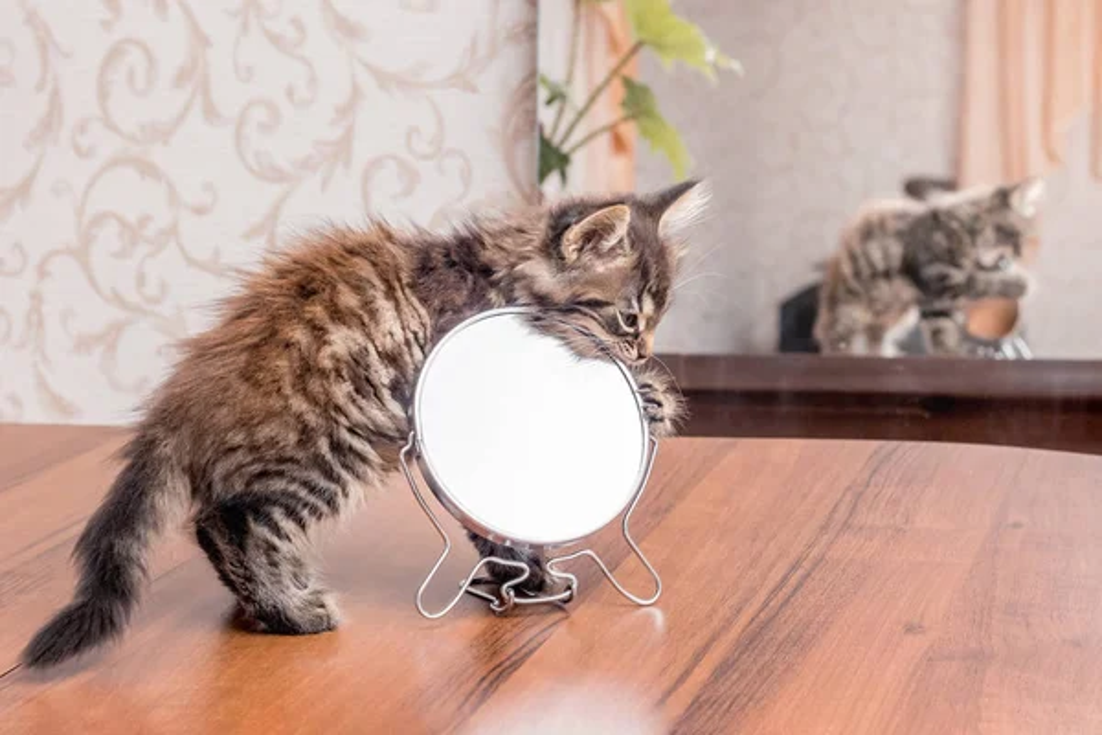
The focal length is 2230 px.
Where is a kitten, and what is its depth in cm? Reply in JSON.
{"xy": [348, 392], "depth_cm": 119.7}
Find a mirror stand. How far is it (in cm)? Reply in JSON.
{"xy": [509, 588], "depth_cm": 122.5}
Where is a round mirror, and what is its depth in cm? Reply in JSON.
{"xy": [528, 432], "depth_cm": 124.3}
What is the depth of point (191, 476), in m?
1.190
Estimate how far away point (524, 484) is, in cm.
123.6
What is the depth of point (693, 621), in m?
1.192
